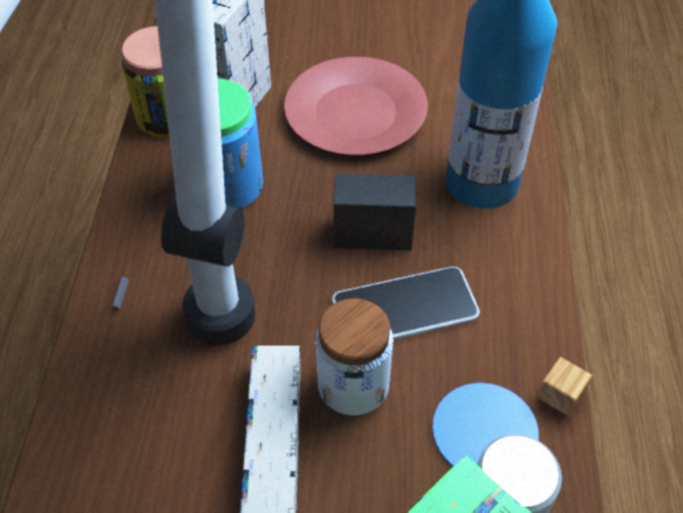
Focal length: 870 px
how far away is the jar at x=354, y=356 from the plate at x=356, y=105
0.452 metres
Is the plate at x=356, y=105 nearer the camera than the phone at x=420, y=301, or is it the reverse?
the phone
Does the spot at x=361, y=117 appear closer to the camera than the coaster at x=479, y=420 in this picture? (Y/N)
N
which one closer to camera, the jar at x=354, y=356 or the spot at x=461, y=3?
the jar at x=354, y=356
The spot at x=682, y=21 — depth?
2.656 metres
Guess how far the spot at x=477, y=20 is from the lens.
0.844 metres
